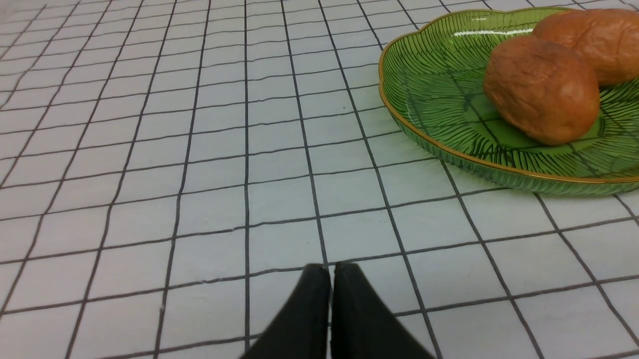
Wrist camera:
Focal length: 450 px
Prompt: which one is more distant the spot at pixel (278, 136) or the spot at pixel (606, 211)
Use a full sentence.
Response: Comparing the spot at pixel (278, 136) with the spot at pixel (606, 211), the object at greater depth is the spot at pixel (278, 136).

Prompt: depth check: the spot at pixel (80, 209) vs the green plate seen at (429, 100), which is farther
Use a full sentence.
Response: Ranking the spot at pixel (80, 209) and the green plate seen at (429, 100) by depth, the farther comes out as the green plate seen at (429, 100).

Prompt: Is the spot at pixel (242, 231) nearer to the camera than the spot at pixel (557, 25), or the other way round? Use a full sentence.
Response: Between the spot at pixel (557, 25) and the spot at pixel (242, 231), the one closer to the camera is the spot at pixel (242, 231).

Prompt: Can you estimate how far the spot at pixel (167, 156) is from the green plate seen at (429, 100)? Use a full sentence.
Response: Taking depth into account, the green plate seen at (429, 100) and the spot at pixel (167, 156) are 0.222 m apart.

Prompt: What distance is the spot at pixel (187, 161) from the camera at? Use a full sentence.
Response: In this image, the depth of the spot at pixel (187, 161) is roughly 0.352 m.

